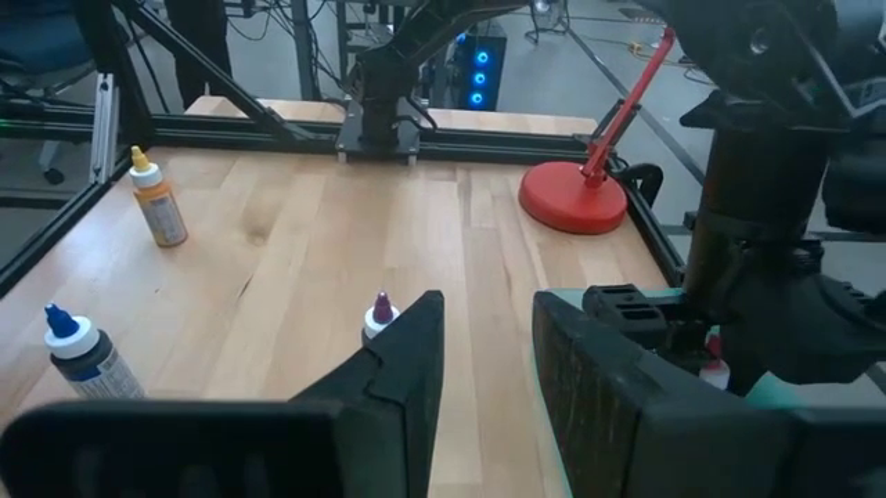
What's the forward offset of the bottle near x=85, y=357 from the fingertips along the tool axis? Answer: About 17.2 centimeters.
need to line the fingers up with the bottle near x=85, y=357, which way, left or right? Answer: My answer: left.
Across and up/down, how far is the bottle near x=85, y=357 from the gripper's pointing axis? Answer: You'd move 26.3 centimeters left and 12.7 centimeters down.
